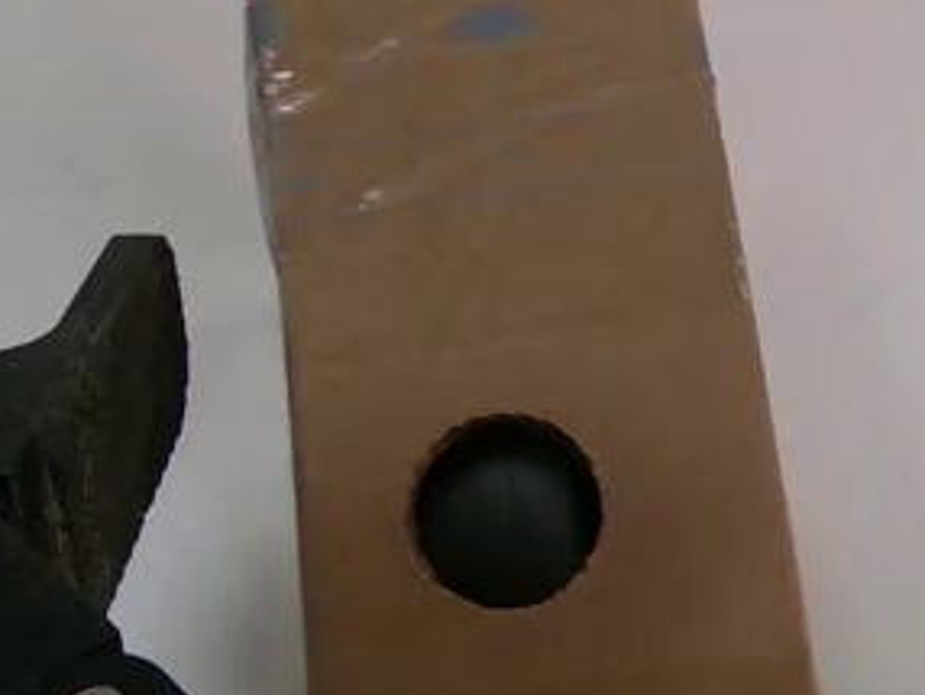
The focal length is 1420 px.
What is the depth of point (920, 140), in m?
0.378
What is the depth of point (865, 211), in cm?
37.1
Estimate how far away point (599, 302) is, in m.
0.146
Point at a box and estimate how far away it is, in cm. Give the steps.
Location: (512, 289)
Edge pixels: (283, 325), (746, 279)
Span in the image = sqrt((746 - 283)**2 + (325 - 279)**2) = 465 px
True span ~ 4.8 cm
Distance = focal length * true span / span in the image = 1420 * 4.8 / 465 = 14.7 cm
